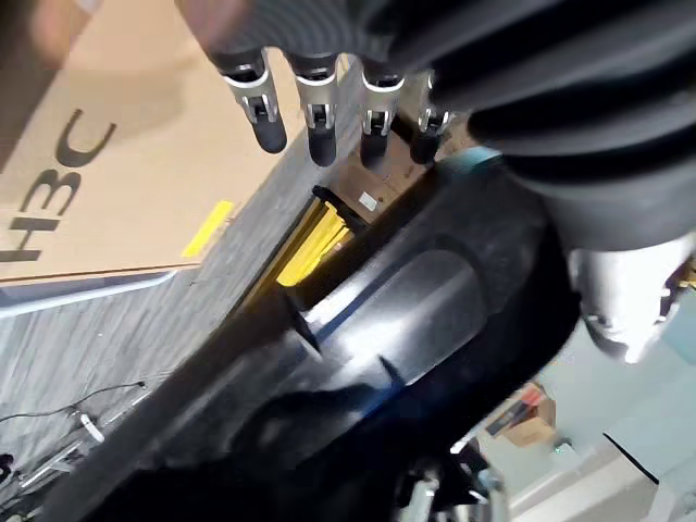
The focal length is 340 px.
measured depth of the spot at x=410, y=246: 14.5 centimetres
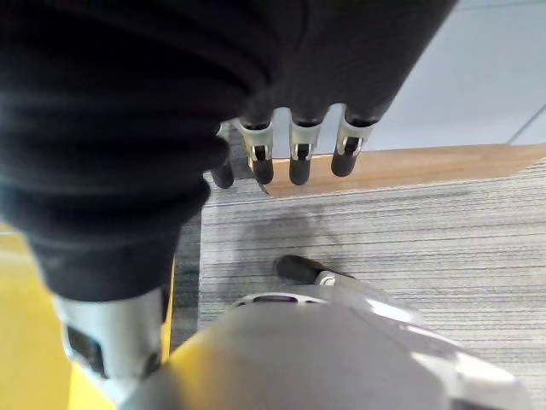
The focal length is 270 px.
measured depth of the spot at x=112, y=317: 7.1 centimetres
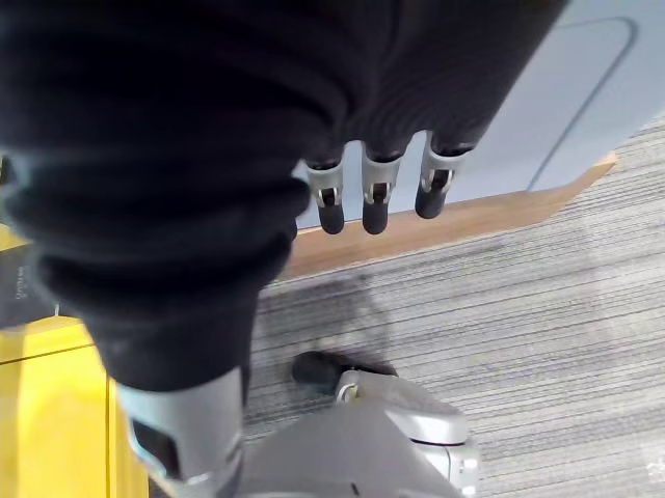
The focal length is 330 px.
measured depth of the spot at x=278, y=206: 7.2 centimetres
